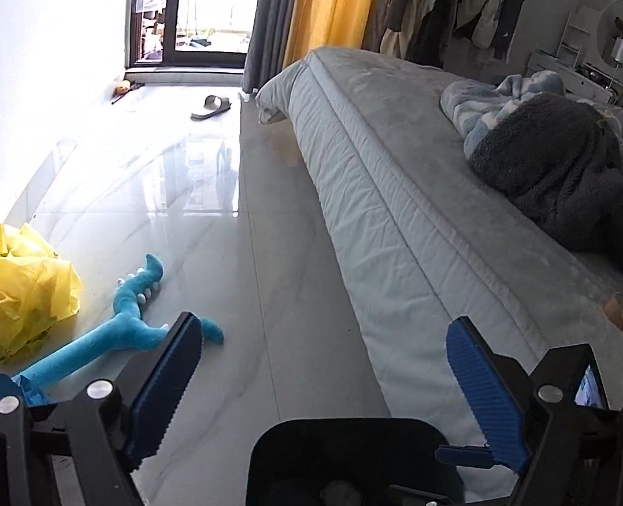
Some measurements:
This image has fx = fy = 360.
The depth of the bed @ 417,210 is 45.7 centimeters.
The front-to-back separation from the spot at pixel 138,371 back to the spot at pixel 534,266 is 25.6 centimeters.
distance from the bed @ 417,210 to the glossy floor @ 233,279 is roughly 51.6 centimeters
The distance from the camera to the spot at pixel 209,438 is 55.3 centimeters.
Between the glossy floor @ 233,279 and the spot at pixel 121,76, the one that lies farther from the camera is the spot at pixel 121,76.
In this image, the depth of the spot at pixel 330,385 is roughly 67.7 centimeters.
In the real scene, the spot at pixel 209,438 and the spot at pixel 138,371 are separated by 57.2 centimeters, point to point.
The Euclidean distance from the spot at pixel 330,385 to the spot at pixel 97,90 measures 157.2 centimeters.
